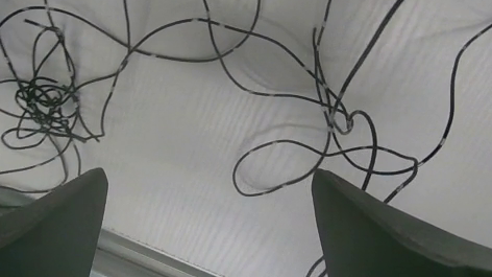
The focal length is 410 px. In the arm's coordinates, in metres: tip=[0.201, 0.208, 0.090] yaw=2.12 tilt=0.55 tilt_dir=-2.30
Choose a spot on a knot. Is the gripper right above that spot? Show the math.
Knot: pixel (47, 102)
Going straight down, the gripper lands at: (233, 114)
Offset right in the picture ≈ -0.112 m
Offset up in the picture ≈ 0.002 m
Picture right, in the arm's axes = (cos(yaw), sin(yaw)) = (cos(2.12), sin(2.12)) = (-0.522, 0.853)
Picture up, in the arm's axes = (-sin(yaw), cos(yaw)) = (-0.853, -0.522)
Move = offset right × picture right + offset up × picture up = -0.112 × (-0.522, 0.853) + 0.002 × (-0.853, -0.522) = (0.057, -0.097) m
New position = tip + move = (0.201, 0.208) + (0.057, -0.097) = (0.258, 0.111) m
Distance to move = √(0.057² + (-0.097)²) = 0.113 m
Lined up (within 0.02 m)? 0.113 ≥ 0.02, so no
